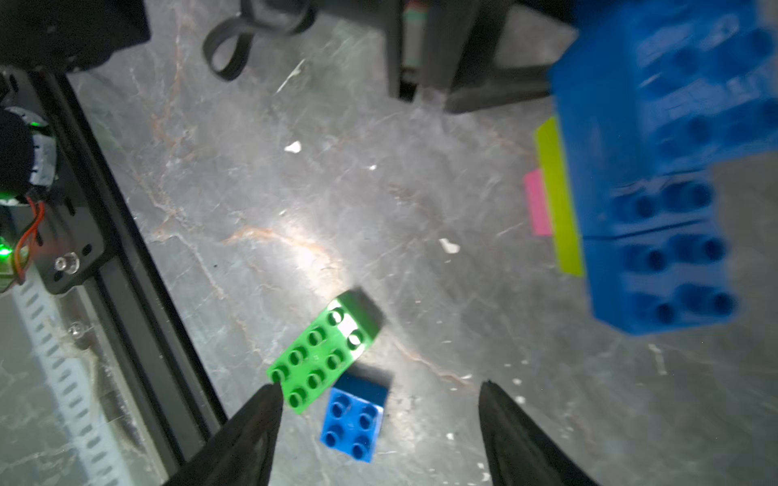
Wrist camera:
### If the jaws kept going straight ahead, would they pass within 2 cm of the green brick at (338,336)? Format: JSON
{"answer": false}

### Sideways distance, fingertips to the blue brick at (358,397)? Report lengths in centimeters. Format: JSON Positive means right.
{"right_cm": -1.4}

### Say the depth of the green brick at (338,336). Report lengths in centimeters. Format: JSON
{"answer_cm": 15.4}

